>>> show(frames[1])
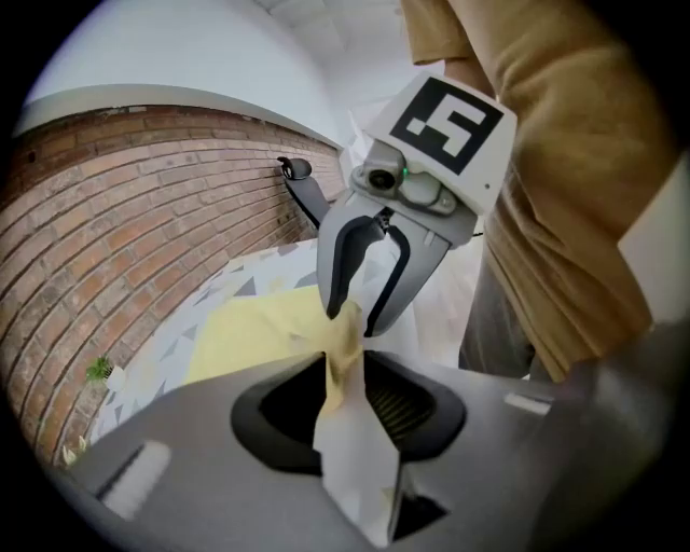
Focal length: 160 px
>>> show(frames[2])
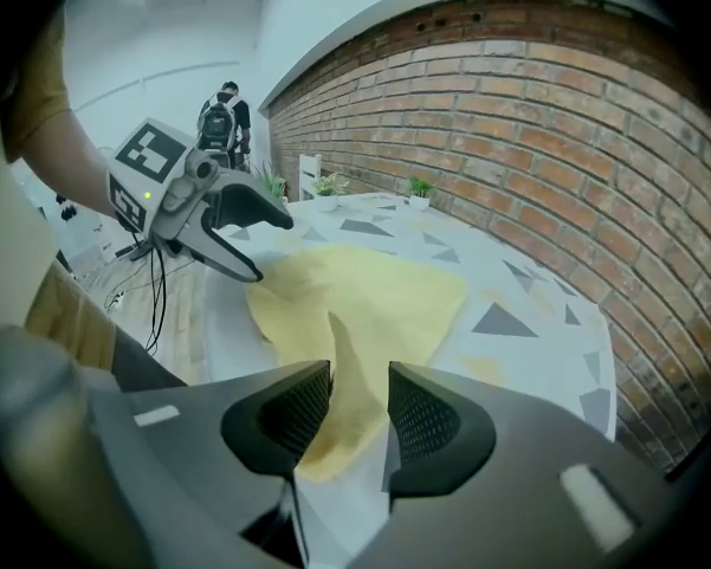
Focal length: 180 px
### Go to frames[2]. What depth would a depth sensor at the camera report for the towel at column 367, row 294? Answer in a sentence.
The camera is separated from the towel at column 367, row 294 by 8.7 inches.

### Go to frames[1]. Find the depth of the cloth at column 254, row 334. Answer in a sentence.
The camera depth at the cloth at column 254, row 334 is 7.9 inches.

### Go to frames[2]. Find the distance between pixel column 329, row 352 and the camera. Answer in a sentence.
The camera's distance to pixel column 329, row 352 comes out to 6.3 inches.

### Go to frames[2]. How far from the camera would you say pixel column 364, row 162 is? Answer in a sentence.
The image puts pixel column 364, row 162 at a depth of 27.1 inches.

